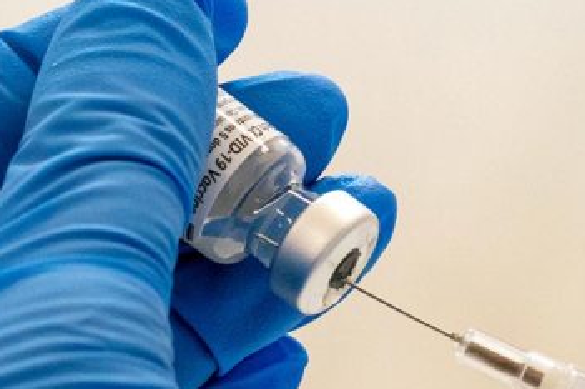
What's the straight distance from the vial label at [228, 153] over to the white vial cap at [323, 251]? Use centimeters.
roughly 1.8 centimeters
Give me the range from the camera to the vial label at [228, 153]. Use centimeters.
Its depth is about 19.9 centimeters.
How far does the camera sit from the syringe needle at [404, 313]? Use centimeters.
It's about 21.9 centimeters away.
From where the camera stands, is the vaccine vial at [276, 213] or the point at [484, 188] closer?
I'd say the vaccine vial at [276, 213].
